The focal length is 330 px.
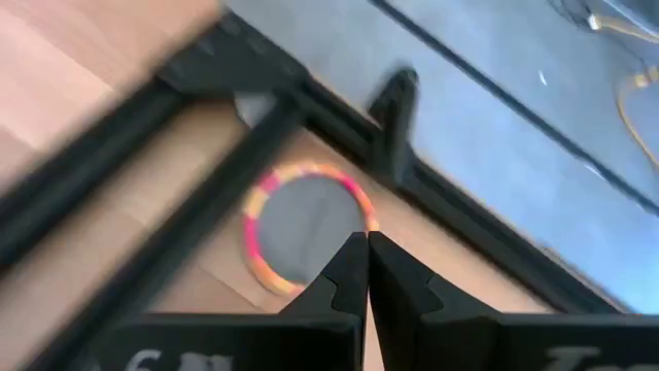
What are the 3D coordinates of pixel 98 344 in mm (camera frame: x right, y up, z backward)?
(-93, -62, -131)

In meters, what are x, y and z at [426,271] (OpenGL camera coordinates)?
(0.022, -0.019, -0.076)

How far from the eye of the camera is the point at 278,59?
0.19m

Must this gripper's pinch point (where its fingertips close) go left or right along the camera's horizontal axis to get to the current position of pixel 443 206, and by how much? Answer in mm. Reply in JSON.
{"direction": "right", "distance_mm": 58}

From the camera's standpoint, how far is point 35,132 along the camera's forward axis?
0.527 ft

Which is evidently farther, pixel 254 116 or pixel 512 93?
pixel 512 93

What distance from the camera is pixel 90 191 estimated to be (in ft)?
0.49

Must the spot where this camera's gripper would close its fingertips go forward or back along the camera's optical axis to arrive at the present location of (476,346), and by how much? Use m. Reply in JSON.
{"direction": "back", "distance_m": 0.070}

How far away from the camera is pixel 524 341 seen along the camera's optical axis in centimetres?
3.5

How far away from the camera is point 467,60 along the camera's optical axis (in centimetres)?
125.7

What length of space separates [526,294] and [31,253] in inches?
10.66

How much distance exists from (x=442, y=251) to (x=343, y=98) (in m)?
0.11

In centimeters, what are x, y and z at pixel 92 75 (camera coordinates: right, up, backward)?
(-12.9, 6.1, -17.7)

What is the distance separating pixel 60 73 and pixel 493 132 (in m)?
1.26

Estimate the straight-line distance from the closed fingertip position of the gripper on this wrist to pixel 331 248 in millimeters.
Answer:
79

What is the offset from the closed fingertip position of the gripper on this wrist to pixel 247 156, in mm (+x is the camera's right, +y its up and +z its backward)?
(-53, 36, -61)

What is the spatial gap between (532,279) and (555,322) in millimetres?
208

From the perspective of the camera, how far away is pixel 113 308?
0.445 feet

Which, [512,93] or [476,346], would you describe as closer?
[476,346]

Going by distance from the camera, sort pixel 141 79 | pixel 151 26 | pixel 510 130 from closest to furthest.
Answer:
pixel 141 79
pixel 151 26
pixel 510 130

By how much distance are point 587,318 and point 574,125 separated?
5.456 feet

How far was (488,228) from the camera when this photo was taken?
0.21 m

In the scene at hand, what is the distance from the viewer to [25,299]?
0.458 feet

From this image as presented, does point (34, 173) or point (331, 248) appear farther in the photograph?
point (331, 248)

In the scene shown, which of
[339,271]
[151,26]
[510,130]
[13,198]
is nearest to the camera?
[339,271]

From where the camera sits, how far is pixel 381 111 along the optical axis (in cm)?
20.2

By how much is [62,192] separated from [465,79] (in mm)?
1299
